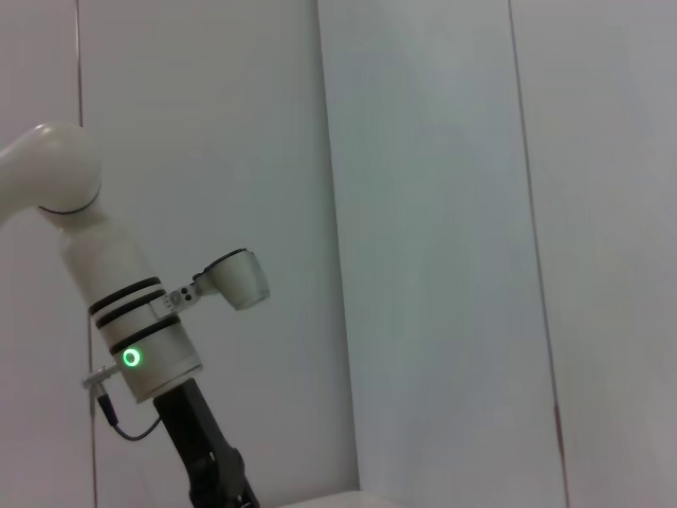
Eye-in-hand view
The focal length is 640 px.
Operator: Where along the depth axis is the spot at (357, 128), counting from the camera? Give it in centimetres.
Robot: approximately 94.7 cm
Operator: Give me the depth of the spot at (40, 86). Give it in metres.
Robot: approximately 0.832 m
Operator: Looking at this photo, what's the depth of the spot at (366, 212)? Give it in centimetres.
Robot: approximately 93.2 cm
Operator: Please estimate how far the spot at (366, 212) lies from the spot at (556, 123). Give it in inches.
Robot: approximately 14.6 in
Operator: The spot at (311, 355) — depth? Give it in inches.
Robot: approximately 38.7 in
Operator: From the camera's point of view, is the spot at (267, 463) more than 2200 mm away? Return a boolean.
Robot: false
